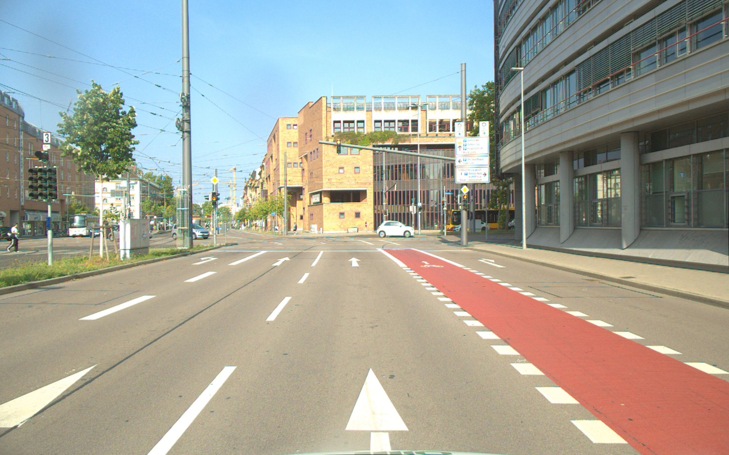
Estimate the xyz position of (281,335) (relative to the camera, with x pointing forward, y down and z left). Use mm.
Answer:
(8285, 1438, 1209)

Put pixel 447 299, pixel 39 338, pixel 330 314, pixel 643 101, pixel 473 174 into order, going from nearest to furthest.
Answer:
pixel 39 338 → pixel 330 314 → pixel 447 299 → pixel 643 101 → pixel 473 174

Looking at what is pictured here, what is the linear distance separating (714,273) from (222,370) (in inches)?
554

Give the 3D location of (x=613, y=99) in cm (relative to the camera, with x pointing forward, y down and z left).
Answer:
(2133, -411, -846)

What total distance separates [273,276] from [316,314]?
7.16 meters

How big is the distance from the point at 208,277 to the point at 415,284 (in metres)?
5.57

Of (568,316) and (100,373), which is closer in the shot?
(100,373)

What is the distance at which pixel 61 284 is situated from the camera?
14462 millimetres

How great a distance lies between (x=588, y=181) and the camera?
86.5 ft

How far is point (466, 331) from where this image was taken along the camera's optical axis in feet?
28.8

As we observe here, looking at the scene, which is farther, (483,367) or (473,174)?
(473,174)

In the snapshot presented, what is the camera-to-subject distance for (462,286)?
14.9m

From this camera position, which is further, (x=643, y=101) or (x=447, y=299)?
(x=643, y=101)

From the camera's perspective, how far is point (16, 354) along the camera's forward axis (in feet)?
22.6

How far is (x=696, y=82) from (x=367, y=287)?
10.6 meters

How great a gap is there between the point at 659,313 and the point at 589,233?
15.8 m

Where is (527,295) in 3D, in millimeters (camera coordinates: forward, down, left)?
(13278, 1473, -3400)

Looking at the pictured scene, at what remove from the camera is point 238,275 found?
1729 cm

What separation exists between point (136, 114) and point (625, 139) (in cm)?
1714

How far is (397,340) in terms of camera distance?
812cm

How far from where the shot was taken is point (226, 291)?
13428 mm

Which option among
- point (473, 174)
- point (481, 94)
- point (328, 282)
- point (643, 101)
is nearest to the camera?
point (328, 282)

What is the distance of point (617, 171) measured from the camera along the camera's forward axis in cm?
2444
